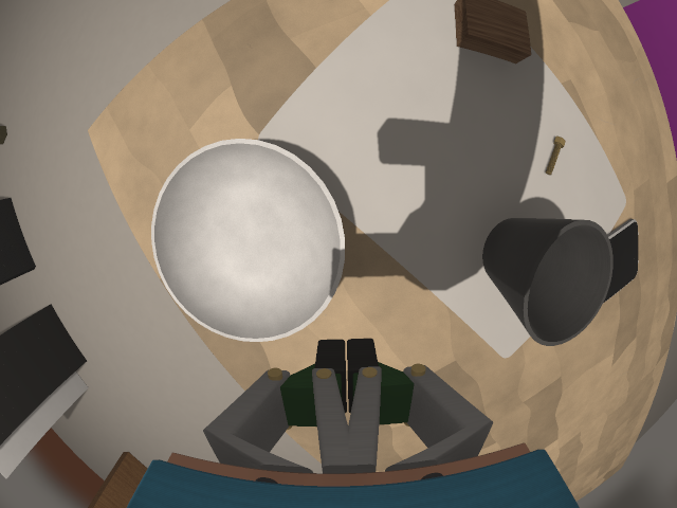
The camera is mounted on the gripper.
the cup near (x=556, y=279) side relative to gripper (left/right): right
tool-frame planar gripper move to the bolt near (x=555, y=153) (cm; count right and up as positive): (+17, +10)
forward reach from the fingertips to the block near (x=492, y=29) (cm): 8
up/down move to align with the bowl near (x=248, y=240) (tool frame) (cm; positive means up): +2
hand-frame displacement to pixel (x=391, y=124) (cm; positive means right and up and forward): (+3, +11, +11)
